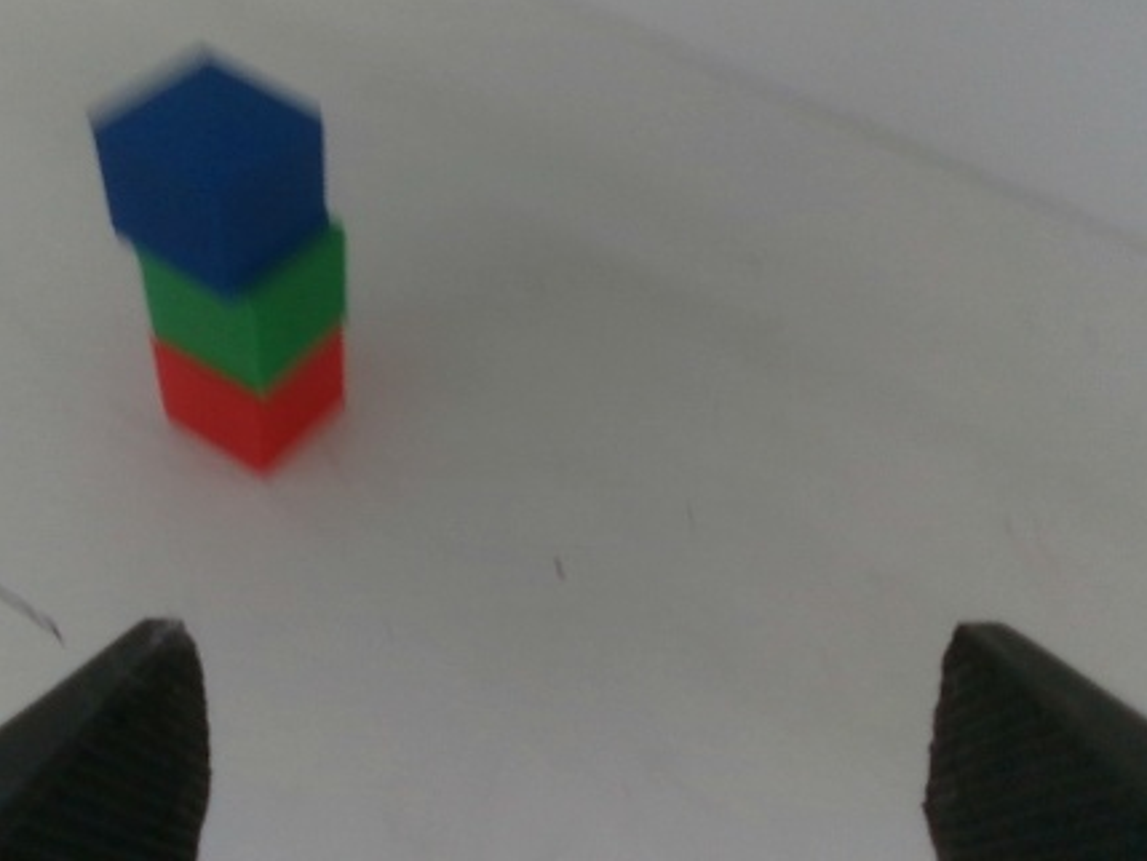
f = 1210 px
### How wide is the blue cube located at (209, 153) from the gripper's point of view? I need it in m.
0.076

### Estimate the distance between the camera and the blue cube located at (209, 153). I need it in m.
0.368

